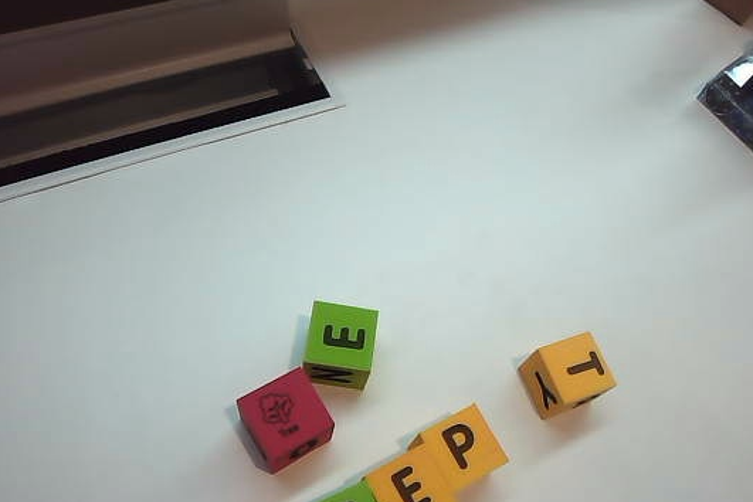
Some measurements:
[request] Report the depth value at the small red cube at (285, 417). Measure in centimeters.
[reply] 45.3 centimeters
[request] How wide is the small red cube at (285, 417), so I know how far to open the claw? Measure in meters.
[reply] 0.058 meters
